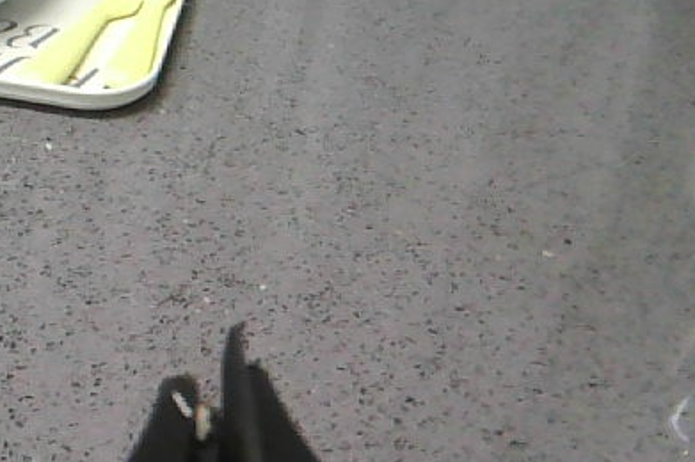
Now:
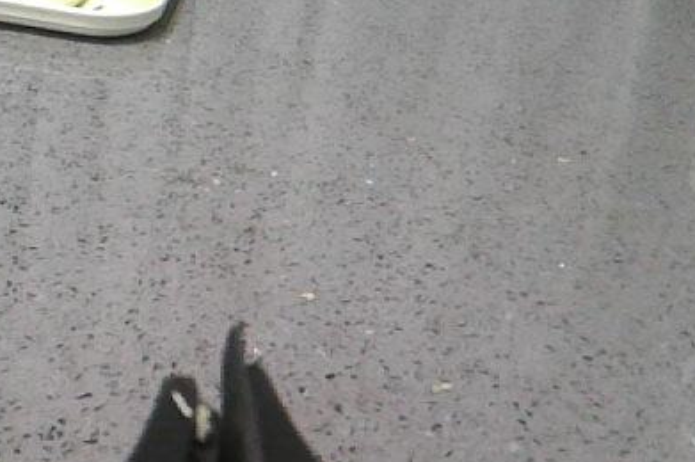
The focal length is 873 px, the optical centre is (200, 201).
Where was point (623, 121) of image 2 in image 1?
[611, 194]
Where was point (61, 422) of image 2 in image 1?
out of view
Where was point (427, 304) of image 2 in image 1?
[405, 448]
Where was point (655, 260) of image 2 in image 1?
[628, 378]
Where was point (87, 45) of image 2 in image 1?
[82, 121]
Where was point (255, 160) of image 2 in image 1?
[244, 267]
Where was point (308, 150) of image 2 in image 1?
[297, 250]
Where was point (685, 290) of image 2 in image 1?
[655, 417]
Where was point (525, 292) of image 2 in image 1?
[500, 427]
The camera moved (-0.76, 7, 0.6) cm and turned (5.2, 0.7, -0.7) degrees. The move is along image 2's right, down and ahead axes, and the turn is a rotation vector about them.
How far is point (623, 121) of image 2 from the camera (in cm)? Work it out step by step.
Match in image 1: (611, 194)
Lens distortion: small
With the camera's turn undone = (611, 194) rotated by (-5.2, -0.7, 0.7) degrees = (599, 278)
Disparity in y = 278 - 121 = 157 px
Pixels from centre = 278 - 201 = 77 px
Depth = (focal length * move down - pixels from centre * move ahead) / disparity = (873 * 7 - 77 * 0.6) / 157 = (6111 - 46.2) / 157 = 6064.8 / 157 = 38.6 cm
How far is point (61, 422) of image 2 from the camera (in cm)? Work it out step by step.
Match in image 1: out of view, so can't triangulate
Depth by eye ~ 20.0 cm
